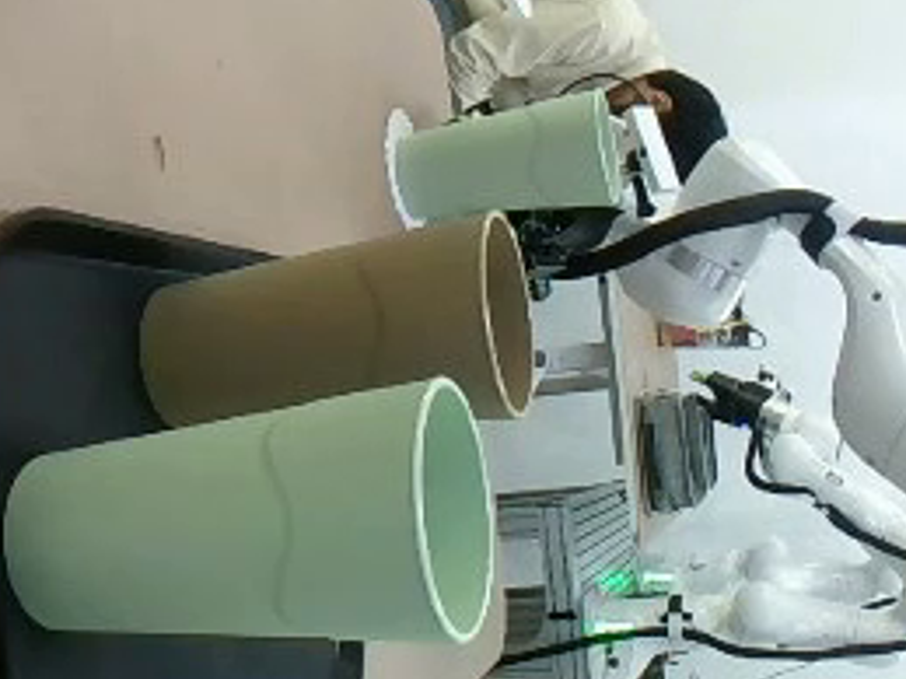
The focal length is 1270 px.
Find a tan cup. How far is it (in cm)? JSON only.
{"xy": [425, 302], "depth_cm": 48.4}
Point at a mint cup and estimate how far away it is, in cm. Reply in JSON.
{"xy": [330, 519], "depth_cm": 38.5}
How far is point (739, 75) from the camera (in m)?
3.295
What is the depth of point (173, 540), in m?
0.409
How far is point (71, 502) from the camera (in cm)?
42.7
